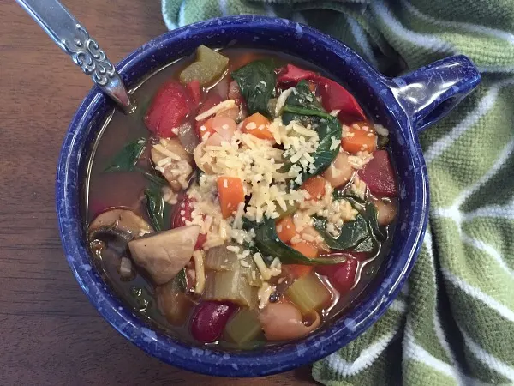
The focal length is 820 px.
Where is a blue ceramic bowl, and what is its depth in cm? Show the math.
Pixel: (379, 105)
Edges: (77, 280), (475, 70)
Apparent size = √((475 - 77)² + (280 - 70)²) = 450 px
Physical size ≈ 15.3 cm
Depth = focal length × physical size / apparent size = 820 × 15.3 / 450 = 27.9 cm
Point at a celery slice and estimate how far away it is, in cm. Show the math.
Pixel: (205, 67)
Edges: (180, 81), (225, 57)
Apparent size = √((225 - 180)² + (81 - 57)²) = 51 px
Physical size ≈ 1.9 cm
Depth = focal length × physical size / apparent size = 820 × 1.9 / 51 = 30.5 cm
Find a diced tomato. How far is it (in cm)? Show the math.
Pixel: (168, 109)
Edges: (155, 134), (181, 84)
Apparent size = √((181 - 155)² + (134 - 84)²) = 56 px
Physical size ≈ 2.0 cm
Depth = focal length × physical size / apparent size = 820 × 2.0 / 56 = 29.3 cm
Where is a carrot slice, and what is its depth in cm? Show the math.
Pixel: (230, 195)
Edges: (229, 216), (230, 177)
Apparent size = √((230 - 229)² + (216 - 177)²) = 39 px
Physical size ≈ 1.3 cm
Depth = focal length × physical size / apparent size = 820 × 1.3 / 39 = 27.3 cm
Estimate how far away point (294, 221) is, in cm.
27.9
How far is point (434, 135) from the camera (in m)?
0.308
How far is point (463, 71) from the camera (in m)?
0.279
